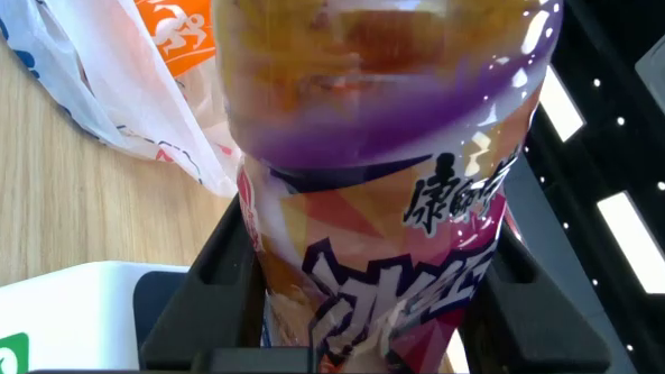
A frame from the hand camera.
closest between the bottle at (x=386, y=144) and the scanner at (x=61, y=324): The bottle.
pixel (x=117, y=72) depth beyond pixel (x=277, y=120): 140 mm.
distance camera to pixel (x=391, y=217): 67 mm.
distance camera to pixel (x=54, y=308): 110 mm.
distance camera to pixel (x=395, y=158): 61 mm.
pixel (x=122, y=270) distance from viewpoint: 120 mm.
